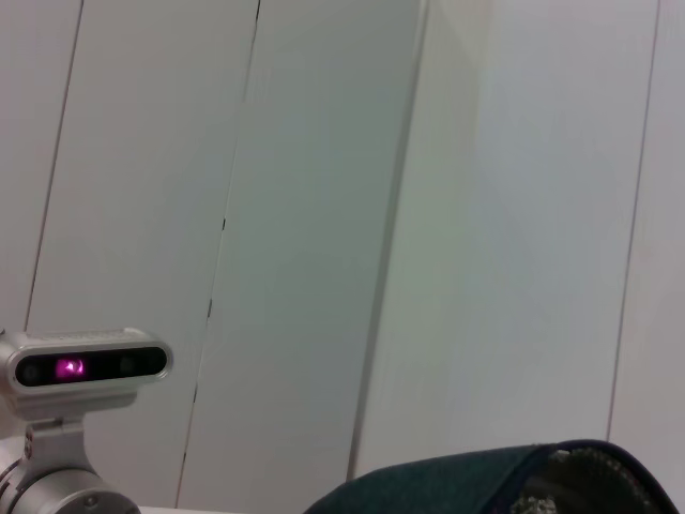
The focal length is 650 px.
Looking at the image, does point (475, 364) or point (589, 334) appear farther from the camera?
point (475, 364)

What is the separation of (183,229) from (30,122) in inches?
14.97

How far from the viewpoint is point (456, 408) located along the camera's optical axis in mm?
1063

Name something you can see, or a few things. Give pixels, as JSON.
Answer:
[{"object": "bag", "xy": [482, 482]}]

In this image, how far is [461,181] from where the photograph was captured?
1.158 meters

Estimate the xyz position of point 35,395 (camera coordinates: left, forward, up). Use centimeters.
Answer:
(14.6, 30.4, -6.3)

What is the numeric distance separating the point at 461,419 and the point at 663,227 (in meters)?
0.482

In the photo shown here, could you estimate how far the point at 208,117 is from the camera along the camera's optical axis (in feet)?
4.704

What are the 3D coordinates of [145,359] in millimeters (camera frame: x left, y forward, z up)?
(105, 334, -51)

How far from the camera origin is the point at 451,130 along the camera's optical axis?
123.1cm

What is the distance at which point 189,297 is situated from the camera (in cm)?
144.8

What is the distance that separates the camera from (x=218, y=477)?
148.1 centimetres

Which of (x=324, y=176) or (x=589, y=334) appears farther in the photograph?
(x=324, y=176)

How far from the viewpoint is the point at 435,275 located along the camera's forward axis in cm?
121.6

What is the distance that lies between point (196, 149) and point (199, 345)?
43.6 centimetres

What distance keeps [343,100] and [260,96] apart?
18.6 centimetres

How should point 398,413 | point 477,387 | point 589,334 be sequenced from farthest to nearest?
point 398,413 → point 477,387 → point 589,334

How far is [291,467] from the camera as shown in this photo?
1508 mm
